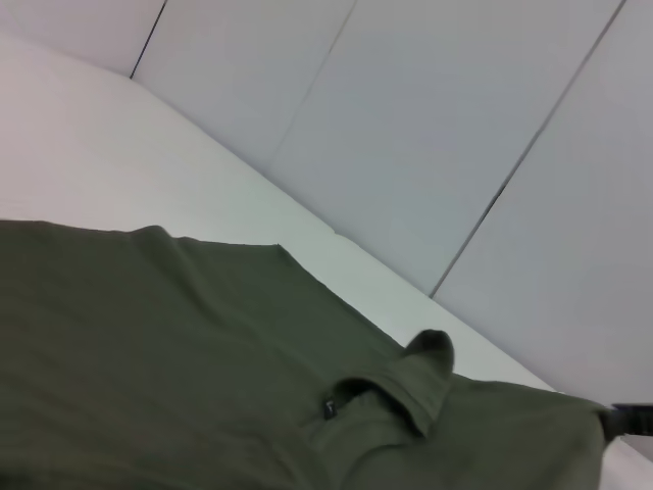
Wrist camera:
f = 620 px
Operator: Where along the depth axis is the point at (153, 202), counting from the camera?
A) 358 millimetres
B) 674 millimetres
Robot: B)
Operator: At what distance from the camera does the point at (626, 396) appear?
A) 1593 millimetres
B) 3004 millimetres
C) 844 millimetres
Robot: C)
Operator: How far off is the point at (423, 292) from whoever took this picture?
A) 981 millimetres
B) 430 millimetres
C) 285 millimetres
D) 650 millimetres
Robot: A)
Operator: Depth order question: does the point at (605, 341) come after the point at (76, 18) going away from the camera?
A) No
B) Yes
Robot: A)
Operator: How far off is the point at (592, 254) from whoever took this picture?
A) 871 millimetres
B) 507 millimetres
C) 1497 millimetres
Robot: A)
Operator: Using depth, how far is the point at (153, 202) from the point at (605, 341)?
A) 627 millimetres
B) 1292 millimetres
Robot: A)
